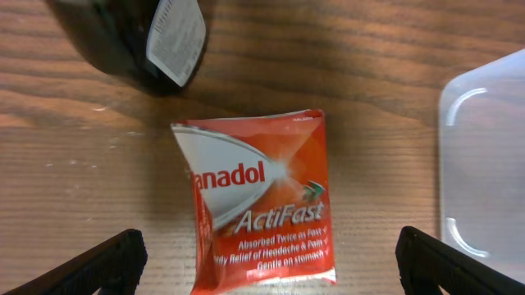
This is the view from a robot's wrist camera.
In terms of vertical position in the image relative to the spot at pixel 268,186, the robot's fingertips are further down.
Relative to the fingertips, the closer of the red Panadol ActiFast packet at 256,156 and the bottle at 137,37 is the red Panadol ActiFast packet.
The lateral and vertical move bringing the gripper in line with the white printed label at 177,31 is 33 millimetres left and 67 millimetres up.
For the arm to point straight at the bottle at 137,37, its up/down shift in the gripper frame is 67 millimetres up.
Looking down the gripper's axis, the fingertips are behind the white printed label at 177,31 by 42 millimetres.
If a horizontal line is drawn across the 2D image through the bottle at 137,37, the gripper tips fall below it.
